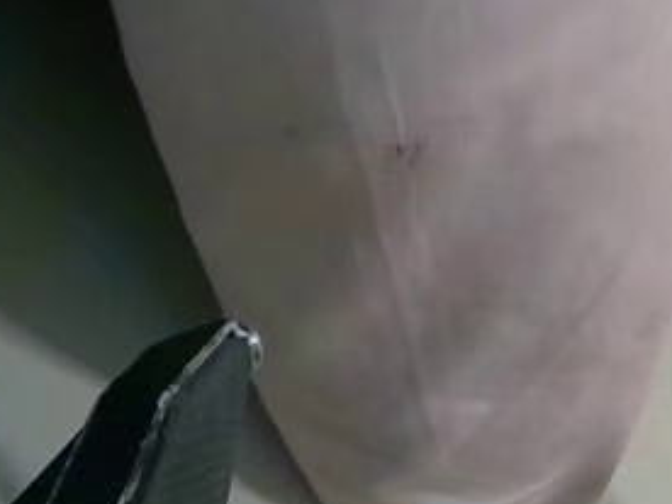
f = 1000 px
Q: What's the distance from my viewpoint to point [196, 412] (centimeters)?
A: Depth: 9.4 cm.
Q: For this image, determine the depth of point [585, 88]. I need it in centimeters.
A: It's roughly 18.1 cm from the lens.
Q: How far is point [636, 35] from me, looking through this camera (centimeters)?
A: It's 18.1 cm away.
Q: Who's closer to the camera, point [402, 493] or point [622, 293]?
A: Point [622, 293], it seems.
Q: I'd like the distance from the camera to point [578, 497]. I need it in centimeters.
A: Maybe 31.7 cm.
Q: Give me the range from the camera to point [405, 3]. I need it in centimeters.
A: The depth is 15.8 cm.
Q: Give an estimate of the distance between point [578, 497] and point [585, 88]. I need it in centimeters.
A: Roughly 17.8 cm.
